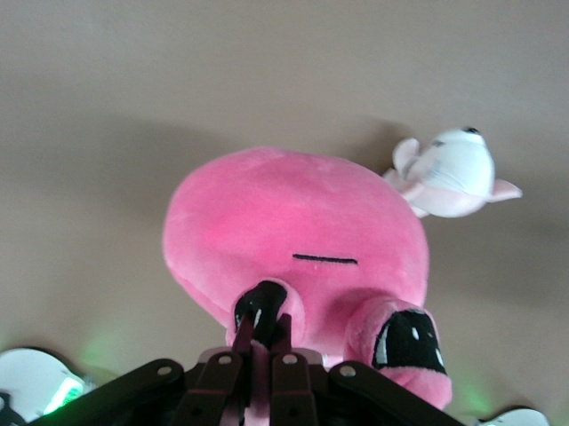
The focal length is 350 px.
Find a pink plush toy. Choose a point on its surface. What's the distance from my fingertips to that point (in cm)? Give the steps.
Where the fingertips would meet: pixel (265, 346), depth ≈ 16.4 cm
Pink plush toy: pixel (276, 231), depth ≈ 20.1 cm
Forward = object depth − fingertip depth = 20.1 − 16.4 = 3.7 cm
Right of the fingertips ≈ 0.4 cm
Down from the fingertips ≈ -5.4 cm
Distance = √(forward² + right² + down²) = √(3.7² + 0.4² + (-5.4)²) = 6.6 cm
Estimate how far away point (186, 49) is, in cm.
47.5
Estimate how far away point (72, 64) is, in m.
0.472
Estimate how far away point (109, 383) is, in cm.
10.4
